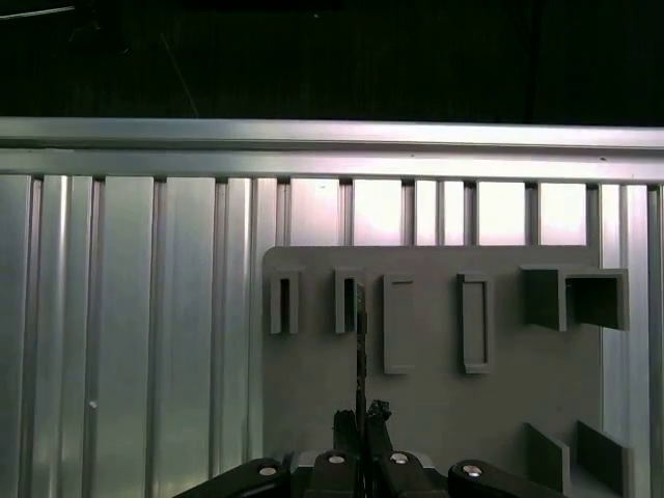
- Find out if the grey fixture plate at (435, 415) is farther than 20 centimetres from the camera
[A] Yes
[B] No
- A
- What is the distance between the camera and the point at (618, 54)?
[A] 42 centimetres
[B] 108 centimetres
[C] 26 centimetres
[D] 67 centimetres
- B
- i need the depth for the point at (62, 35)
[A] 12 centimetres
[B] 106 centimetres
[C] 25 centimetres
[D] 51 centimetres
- B
